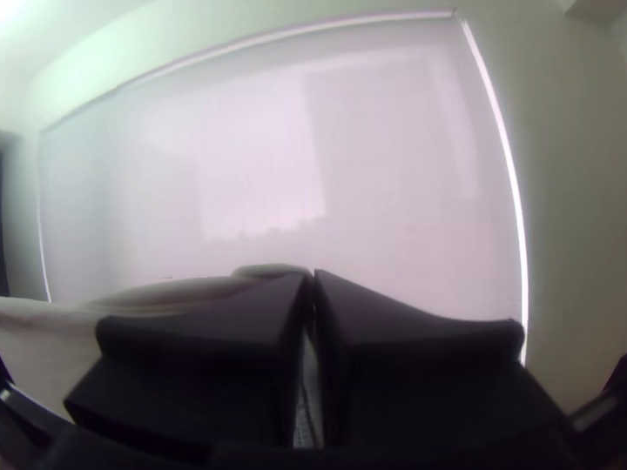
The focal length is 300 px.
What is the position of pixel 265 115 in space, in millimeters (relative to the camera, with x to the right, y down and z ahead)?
(-141, -345, 811)

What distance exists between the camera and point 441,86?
75.8 centimetres

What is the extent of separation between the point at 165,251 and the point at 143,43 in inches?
32.02

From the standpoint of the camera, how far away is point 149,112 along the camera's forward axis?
846 mm

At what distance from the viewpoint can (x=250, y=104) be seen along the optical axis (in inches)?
32.05

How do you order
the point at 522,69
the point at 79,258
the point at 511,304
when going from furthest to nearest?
1. the point at 79,258
2. the point at 511,304
3. the point at 522,69

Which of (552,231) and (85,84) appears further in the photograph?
(85,84)

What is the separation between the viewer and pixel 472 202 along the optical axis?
0.77m

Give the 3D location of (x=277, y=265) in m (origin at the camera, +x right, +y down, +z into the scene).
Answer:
(-0.099, 0.086, 0.819)

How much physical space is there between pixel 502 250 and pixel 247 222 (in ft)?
2.47

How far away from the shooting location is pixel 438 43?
29.39 inches

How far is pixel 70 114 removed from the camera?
883mm

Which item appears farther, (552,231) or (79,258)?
(79,258)

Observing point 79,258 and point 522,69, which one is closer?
point 522,69

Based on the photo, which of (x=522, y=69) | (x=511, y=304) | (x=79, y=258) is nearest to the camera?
(x=522, y=69)

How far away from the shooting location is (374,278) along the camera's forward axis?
80.0cm

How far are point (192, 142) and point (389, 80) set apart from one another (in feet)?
2.06

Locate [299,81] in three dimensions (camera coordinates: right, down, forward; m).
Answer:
(-0.043, -0.450, 0.799)

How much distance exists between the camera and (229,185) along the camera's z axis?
82.5 cm

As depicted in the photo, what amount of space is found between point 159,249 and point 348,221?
582 mm

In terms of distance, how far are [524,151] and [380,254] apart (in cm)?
53.2

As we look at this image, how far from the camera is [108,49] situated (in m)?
0.86

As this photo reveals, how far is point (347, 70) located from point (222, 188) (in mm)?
505
